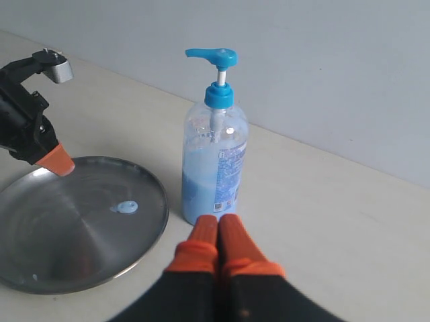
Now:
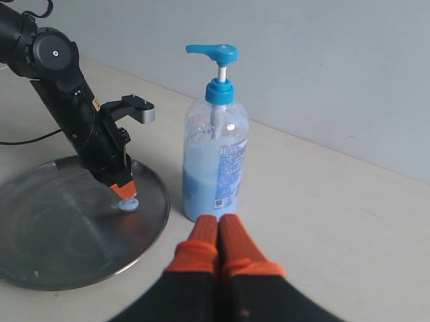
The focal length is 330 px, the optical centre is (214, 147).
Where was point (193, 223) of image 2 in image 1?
[192, 226]
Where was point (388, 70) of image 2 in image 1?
[386, 74]
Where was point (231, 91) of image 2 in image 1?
[230, 95]
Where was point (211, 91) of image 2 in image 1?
[210, 95]
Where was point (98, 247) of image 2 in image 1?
[97, 250]
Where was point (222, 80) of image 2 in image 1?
[222, 84]
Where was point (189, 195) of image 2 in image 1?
[188, 198]
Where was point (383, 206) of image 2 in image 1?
[382, 209]
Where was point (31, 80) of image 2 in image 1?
moved
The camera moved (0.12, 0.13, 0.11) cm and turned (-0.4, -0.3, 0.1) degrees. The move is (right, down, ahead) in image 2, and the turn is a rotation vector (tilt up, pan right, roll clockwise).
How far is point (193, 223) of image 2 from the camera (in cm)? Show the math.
In image 1: (192, 226)
Lens distortion: small
Corrected for the turn = (192, 226) rotated by (0.4, 0.3, -0.1) degrees = (194, 224)
Parallax in x = 194 - 193 = 1 px, too small to triangulate
Depth ~ 50.3 cm
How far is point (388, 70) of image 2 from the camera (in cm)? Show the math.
In image 1: (386, 74)
Lens distortion: small
Corrected for the turn = (386, 74) rotated by (0.4, 0.3, -0.1) degrees = (388, 71)
Parallax in y = 71 - 70 = 1 px, too small to triangulate
Depth ~ 55.0 cm
